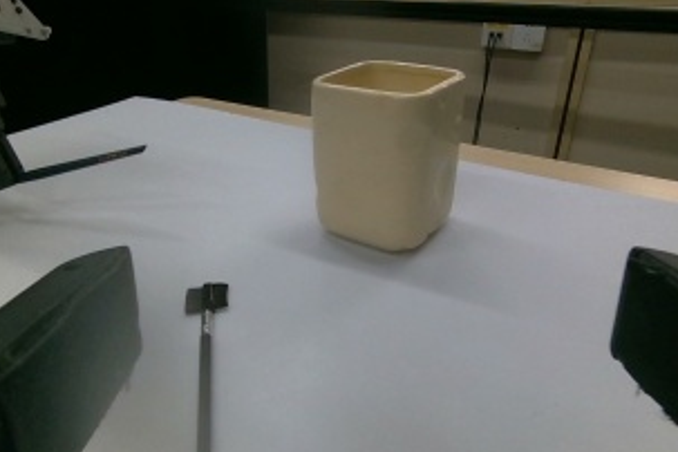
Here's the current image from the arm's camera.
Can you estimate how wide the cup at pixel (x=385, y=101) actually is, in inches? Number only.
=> 3.8
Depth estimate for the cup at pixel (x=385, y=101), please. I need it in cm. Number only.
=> 27.8
